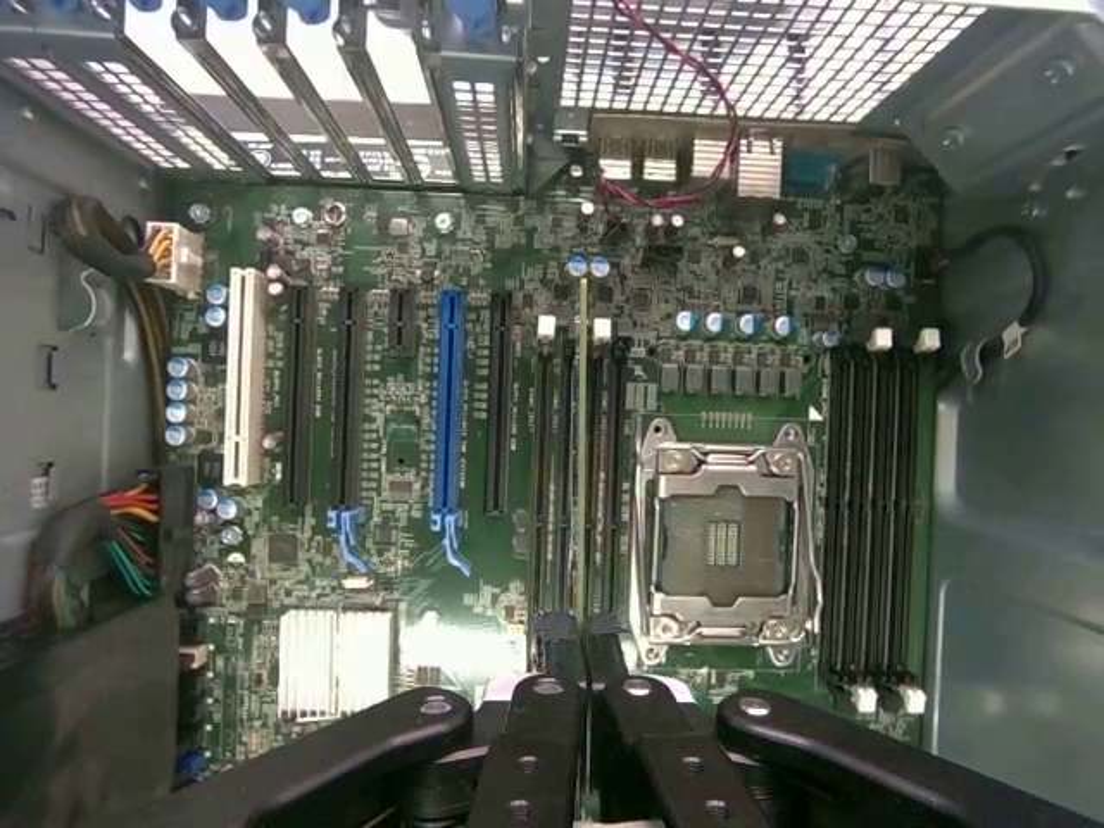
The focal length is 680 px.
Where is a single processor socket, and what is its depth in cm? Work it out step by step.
Position in the image: (720, 539)
Edges: (726, 641), (728, 443)
Apparent span = sqrt((728 - 726)^2 + (641 - 443)^2) = 198 px
True span: about 8.3 cm
Depth = focal length * true span / apparent span = 680 * 8.3 / 198 = 28.5 cm
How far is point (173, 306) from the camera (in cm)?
27.7
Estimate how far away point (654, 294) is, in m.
0.286
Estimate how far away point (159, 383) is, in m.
0.274
